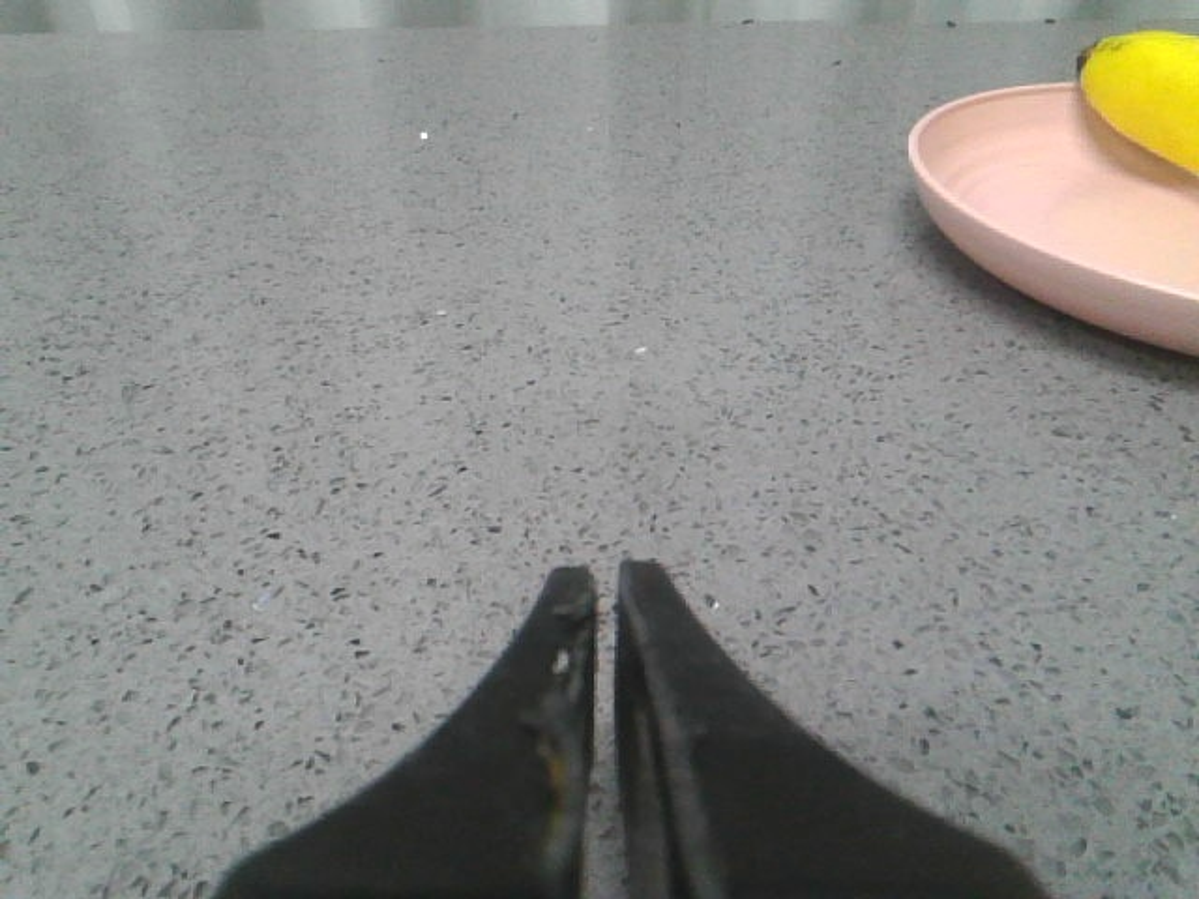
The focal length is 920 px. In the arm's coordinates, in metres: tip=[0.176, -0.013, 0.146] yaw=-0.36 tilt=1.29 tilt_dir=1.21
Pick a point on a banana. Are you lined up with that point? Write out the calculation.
Banana: pixel (1138, 79)
Going straight down, the gripper lands at: (585, 842)
Offset right in the image: about 0.191 m
Offset up in the image: about 0.262 m
Image right, in the arm's axes = (cos(yaw), sin(yaw)) = (cos(-0.36), sin(-0.36)) = (0.936, -0.352)
Image up, in the arm's axes = (-sin(yaw), cos(yaw)) = (0.352, 0.936)
Move = offset right * image right + offset up * image up = 0.191 * (0.936, -0.352) + 0.262 * (0.352, 0.936) = (0.271, 0.178) m
Goal = tip + move = (0.176, -0.013) + (0.271, 0.178) = (0.447, 0.165) m
Distance to move = sqrt(0.271^2 + 0.178^2) = 0.324 m
Lined up (within 0.02 m)? 0.324 >= 0.02, so no
